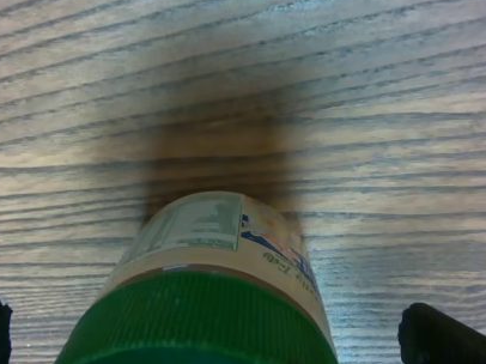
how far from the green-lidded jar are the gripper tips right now ~0.027 meters
